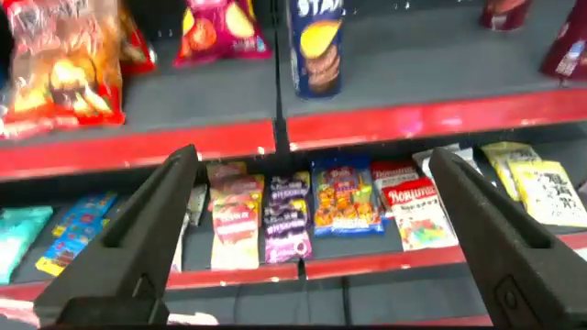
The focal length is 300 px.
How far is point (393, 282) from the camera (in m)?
1.03
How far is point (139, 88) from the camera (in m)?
0.47
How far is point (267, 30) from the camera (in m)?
0.56
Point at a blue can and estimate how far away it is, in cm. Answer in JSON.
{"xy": [315, 15], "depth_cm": 31.4}
